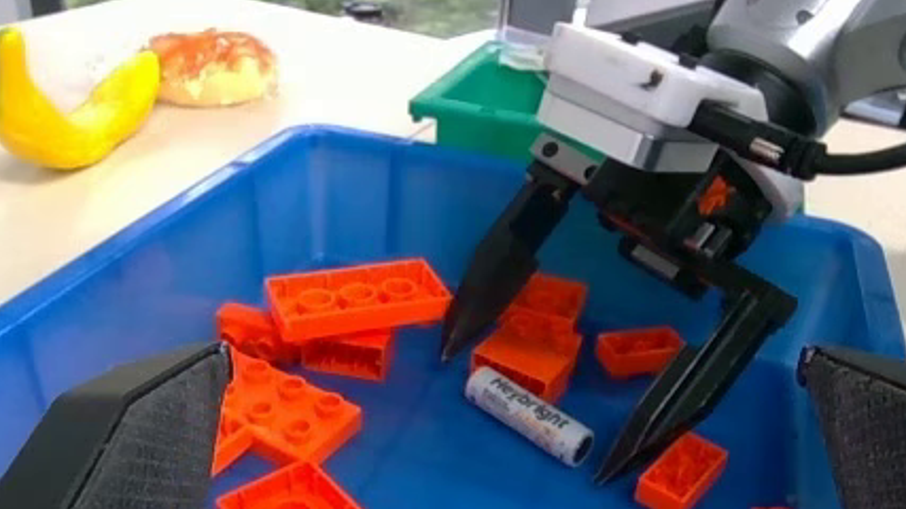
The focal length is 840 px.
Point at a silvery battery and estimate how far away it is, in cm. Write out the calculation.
Position in the image: (506, 399)
Edges: (469, 377), (587, 453)
Span in pixels = √((587 − 469)² + (453 − 377)²) = 140 px
Actual span ≈ 4.6 cm
Distance = focal length × actual span / span in pixels = 840 × 4.6 / 140 = 27.6 cm
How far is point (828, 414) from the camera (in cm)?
9.6
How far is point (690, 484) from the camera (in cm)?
24.4
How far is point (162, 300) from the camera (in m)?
0.267
